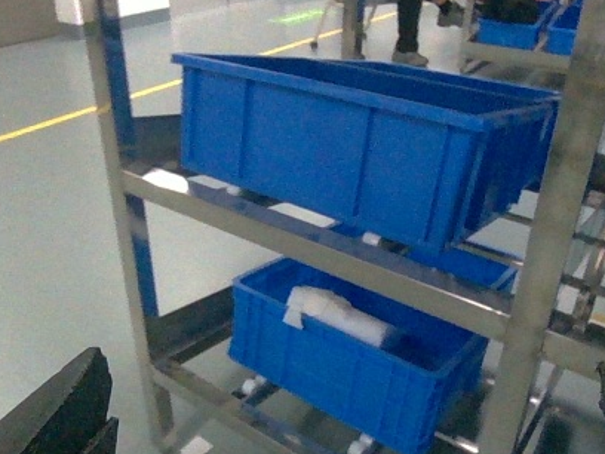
The camera sees the spot at pixel <286, 304> at a depth of 40.5 inches.
The depth of the spot at pixel <540, 312> is 23.4 inches.
The direct distance between the spot at pixel <285, 294> and the spot at pixel <335, 260> works out to 18.7 inches.
The spot at pixel <310, 306> has a depth from the camera of 39.6 inches.
Between the spot at pixel <335, 260> and the spot at pixel <285, 294>, the greater distance from the camera belongs to the spot at pixel <285, 294>.
Seen from the camera, the spot at pixel <60, 447> lies at a depth of 3.2 inches.
